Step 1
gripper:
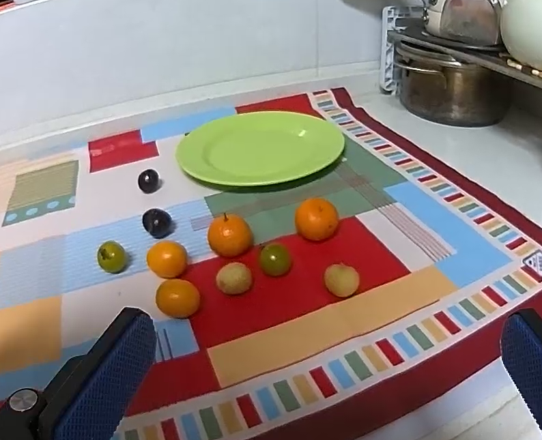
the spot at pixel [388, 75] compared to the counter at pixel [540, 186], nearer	counter at pixel [540, 186]
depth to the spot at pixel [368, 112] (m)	0.67
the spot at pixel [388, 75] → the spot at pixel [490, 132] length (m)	0.22
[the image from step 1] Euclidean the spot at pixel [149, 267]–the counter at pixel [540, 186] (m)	0.46
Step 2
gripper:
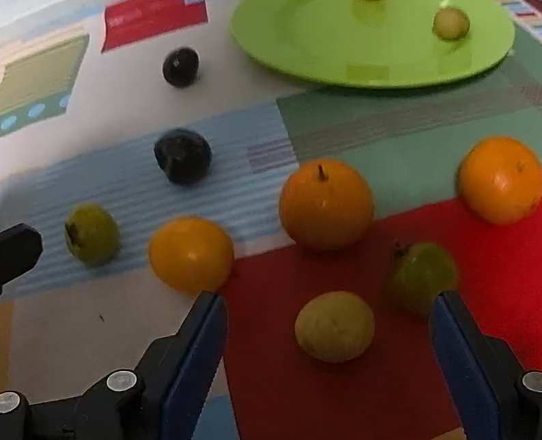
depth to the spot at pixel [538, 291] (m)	0.15
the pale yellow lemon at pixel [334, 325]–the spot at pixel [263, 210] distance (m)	0.08
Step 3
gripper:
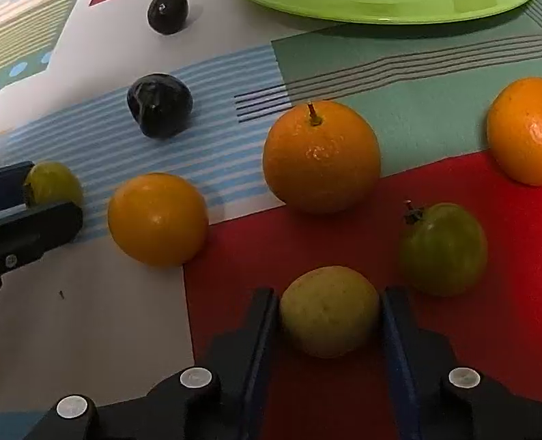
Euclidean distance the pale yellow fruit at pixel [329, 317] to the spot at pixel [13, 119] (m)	0.24
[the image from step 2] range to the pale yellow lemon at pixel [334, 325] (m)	0.14
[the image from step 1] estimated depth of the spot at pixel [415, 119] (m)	0.63
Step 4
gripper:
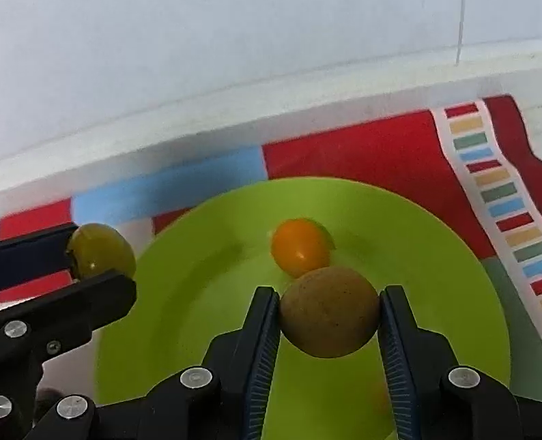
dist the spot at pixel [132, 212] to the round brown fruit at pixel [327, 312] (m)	0.23
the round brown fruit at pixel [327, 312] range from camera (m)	0.11
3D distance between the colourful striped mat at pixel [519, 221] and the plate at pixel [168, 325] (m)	0.23
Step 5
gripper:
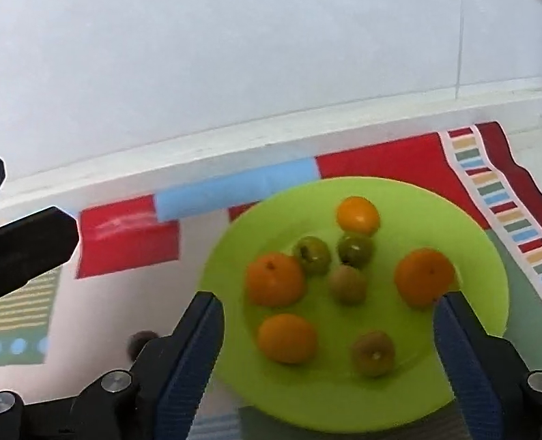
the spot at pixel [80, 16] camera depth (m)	0.29
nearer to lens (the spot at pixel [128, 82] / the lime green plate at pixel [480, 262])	lime green plate at pixel [480, 262]
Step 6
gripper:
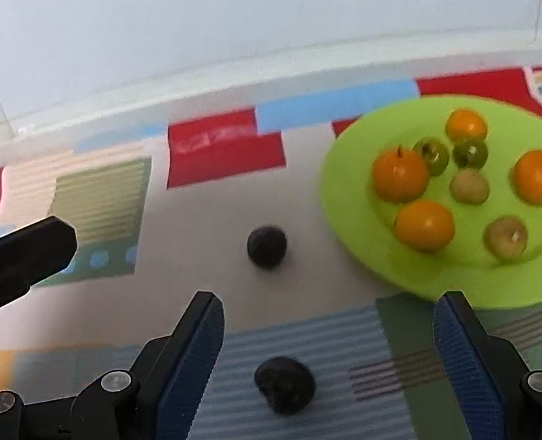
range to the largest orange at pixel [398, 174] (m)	0.27
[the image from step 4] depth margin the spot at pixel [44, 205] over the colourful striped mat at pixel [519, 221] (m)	0.08
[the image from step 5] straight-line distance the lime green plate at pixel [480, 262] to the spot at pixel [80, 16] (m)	0.37
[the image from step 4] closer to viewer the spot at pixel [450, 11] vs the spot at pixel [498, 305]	spot at pixel [498, 305]
